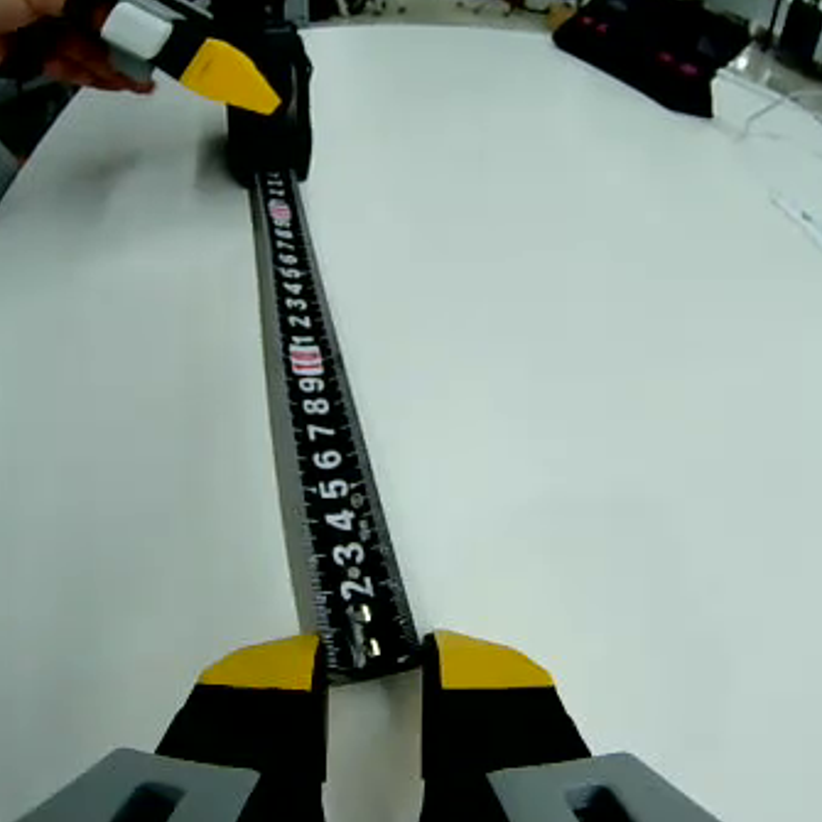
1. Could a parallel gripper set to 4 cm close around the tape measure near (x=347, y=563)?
Yes.
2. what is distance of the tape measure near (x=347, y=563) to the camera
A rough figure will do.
12 cm.
